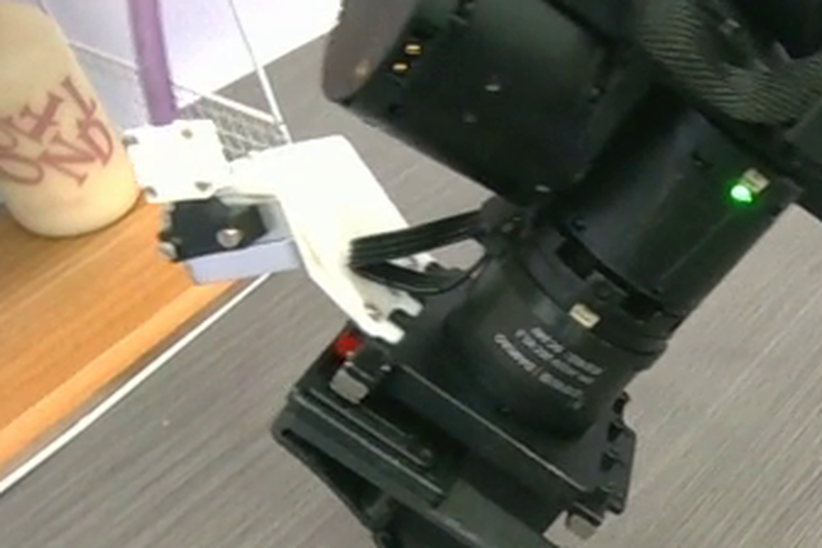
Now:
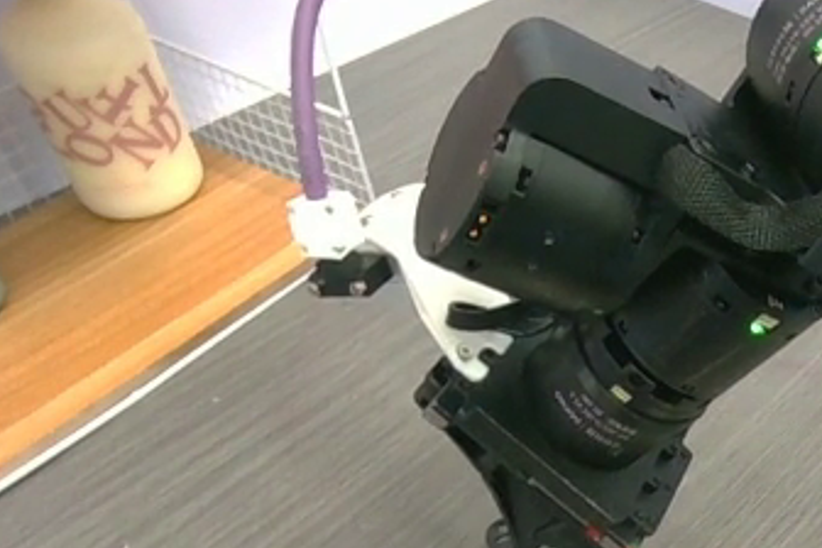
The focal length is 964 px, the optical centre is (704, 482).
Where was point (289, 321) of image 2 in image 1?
[238, 334]
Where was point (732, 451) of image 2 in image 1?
[688, 448]
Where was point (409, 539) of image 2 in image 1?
out of view
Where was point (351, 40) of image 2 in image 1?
[288, 30]
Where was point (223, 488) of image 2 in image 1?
[177, 514]
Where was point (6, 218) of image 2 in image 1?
out of view
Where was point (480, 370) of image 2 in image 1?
moved
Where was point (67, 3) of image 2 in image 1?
out of view
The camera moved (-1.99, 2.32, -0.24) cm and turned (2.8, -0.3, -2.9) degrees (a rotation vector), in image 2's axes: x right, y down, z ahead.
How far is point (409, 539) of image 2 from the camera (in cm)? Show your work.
In image 1: out of view, so can't triangulate
Depth ≈ 45.9 cm
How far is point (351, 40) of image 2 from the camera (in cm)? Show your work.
In image 1: (288, 30)
Lens distortion: small
Without the rotation = (288, 30) rotated by (-2.8, 0.3, 2.9) degrees = (325, 67)
Disparity in y = 67 - 40 = 27 px
Pixels from centre = 67 - 482 = -415 px
Depth = (focal length · move down - pixels from centre · move ahead) / disparity = (964 · 2.32 - (-415) · (-0.24)) / 27 = (2236.48 - 99.6) / 27 = 2136.88 / 27 = 79.1 cm
